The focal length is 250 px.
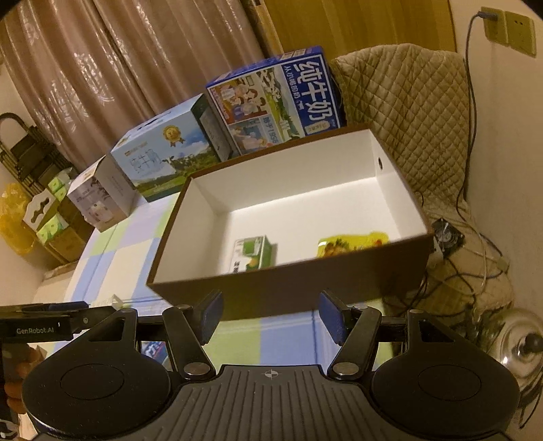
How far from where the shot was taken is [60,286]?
3.741ft

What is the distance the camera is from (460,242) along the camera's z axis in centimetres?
59.8

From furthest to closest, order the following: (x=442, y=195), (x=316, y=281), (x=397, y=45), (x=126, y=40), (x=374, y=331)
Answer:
1. (x=126, y=40)
2. (x=442, y=195)
3. (x=397, y=45)
4. (x=316, y=281)
5. (x=374, y=331)

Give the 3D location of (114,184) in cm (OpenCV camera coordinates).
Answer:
(-47.6, -15.7, 66.1)

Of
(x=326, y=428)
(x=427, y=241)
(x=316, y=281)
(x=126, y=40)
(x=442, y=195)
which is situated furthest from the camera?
(x=126, y=40)

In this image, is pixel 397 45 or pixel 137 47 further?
pixel 137 47

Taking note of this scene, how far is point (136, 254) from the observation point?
555 mm

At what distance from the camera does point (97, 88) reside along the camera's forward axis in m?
1.17

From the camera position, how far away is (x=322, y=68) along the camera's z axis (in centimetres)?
43.9

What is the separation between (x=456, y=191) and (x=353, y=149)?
21.10 inches

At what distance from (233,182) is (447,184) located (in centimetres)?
67.2

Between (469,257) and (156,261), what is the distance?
30.52 inches

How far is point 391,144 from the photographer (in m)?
0.60

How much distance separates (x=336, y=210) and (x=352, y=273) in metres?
0.20

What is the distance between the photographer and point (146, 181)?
644 millimetres

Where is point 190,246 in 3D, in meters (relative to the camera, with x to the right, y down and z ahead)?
(-0.135, 0.019, 0.416)

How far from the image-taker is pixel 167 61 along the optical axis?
3.677 ft

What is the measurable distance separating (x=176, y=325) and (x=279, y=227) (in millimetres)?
376

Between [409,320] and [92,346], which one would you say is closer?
[92,346]

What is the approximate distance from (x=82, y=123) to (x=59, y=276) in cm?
107.8

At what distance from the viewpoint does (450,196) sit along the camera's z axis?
0.68 m

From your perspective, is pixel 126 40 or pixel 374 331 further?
pixel 126 40

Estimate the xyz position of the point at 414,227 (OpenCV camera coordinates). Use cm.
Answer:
(16.9, -0.9, 26.5)
